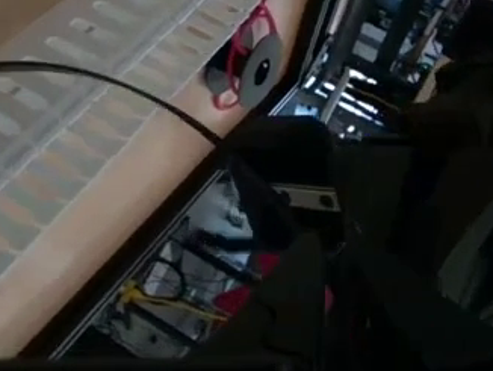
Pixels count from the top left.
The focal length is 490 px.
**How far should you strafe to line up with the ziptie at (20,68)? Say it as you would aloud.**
left five inches

